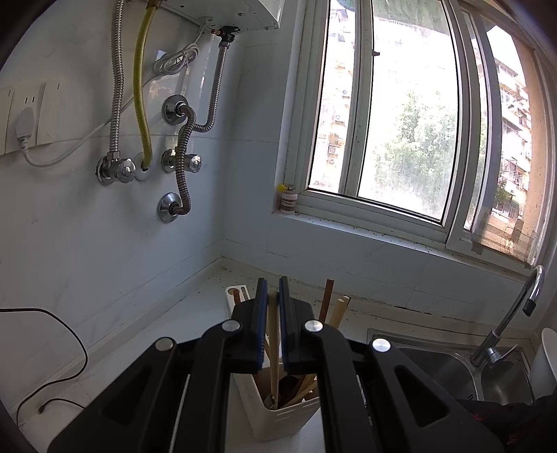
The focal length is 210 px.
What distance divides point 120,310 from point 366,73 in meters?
0.86

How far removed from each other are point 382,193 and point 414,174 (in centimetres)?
11.9

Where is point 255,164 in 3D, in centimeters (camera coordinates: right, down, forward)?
(-5.3, -18.6, 54.8)

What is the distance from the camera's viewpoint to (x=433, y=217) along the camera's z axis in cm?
51.0

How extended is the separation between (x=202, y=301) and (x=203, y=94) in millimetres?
507

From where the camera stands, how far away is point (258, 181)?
561 millimetres

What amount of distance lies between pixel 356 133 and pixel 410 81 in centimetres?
26.2

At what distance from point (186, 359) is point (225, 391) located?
0.067 ft

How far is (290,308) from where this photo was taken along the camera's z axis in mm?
92

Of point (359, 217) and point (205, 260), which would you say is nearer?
point (359, 217)

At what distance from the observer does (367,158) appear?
552 millimetres

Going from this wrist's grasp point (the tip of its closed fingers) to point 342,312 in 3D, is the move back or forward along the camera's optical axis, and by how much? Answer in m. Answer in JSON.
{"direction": "forward", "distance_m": 0.064}

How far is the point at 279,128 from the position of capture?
1.623 ft

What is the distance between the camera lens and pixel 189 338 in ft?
1.30

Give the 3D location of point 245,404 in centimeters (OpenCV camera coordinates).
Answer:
(-4.3, 24.9, 23.9)

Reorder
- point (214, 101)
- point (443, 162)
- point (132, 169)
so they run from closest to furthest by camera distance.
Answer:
point (132, 169) → point (214, 101) → point (443, 162)

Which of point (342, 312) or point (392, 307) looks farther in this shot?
point (392, 307)

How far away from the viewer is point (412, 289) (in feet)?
1.60

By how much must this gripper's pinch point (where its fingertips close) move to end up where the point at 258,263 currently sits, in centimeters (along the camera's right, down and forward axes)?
(-5.1, 5.4, 50.9)

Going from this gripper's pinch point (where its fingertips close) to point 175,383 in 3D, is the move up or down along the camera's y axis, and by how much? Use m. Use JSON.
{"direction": "down", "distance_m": 0.017}

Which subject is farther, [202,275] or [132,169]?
[202,275]

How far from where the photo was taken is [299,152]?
22.22 inches

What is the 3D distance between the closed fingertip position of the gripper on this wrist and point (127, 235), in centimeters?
33.9

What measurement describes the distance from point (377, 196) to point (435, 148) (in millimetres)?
240

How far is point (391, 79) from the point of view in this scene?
438 mm

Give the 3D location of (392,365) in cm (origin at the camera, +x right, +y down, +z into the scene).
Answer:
(3.8, 4.3, 5.3)

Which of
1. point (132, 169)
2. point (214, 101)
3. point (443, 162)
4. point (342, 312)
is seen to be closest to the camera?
point (342, 312)
